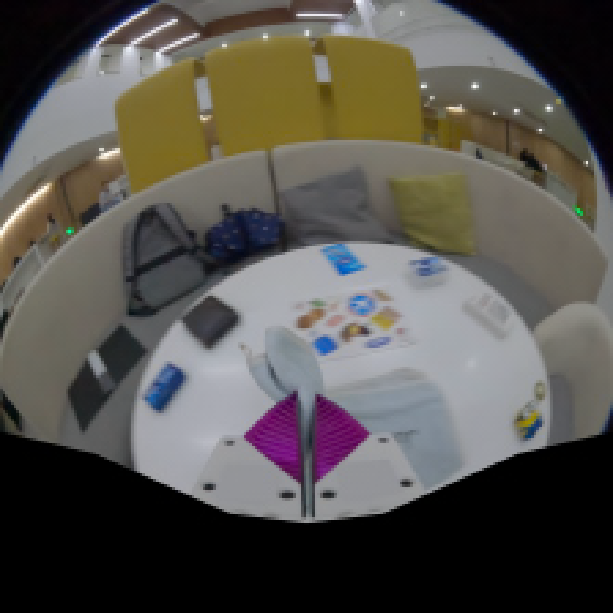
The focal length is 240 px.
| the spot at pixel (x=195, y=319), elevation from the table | 2.3 centimeters |
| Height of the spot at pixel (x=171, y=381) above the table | 1.9 centimeters |
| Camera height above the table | 33.6 centimeters |
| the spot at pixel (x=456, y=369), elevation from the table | 0.0 centimeters |
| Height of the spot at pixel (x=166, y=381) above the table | 2.3 centimeters |
